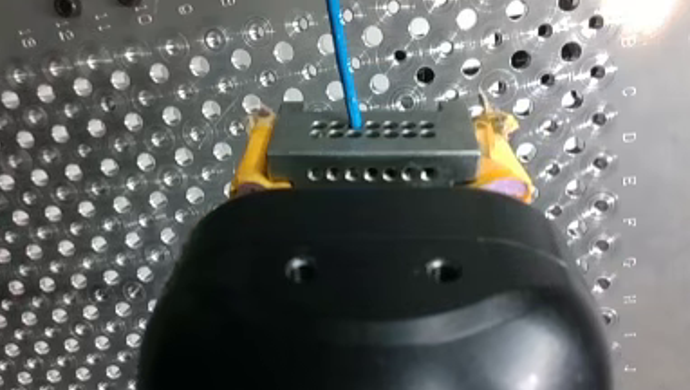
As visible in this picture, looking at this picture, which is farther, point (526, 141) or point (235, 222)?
point (526, 141)

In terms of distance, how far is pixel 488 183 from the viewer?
12.0 centimetres

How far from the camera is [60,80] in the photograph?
0.263m

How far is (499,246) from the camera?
8.2 centimetres

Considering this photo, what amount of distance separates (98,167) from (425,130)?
0.207m

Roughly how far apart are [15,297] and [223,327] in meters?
0.295

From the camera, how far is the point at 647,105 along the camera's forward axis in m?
0.229

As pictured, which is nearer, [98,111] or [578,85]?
[578,85]

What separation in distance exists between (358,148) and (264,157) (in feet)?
0.076

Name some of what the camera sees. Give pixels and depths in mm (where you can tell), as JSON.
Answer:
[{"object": "blue cable", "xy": [344, 55]}, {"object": "dark connector", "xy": [374, 148], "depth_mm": 120}]

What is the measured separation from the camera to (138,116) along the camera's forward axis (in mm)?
264

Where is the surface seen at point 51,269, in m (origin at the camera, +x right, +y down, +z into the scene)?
(-0.161, 0.041, 0.301)

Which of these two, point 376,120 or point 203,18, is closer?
point 376,120

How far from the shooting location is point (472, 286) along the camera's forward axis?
0.245 feet

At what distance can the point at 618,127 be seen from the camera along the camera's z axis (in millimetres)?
234

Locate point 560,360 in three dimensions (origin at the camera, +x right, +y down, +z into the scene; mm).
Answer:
(29, 22, 73)

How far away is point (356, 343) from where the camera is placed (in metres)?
0.069

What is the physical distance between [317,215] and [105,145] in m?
0.215
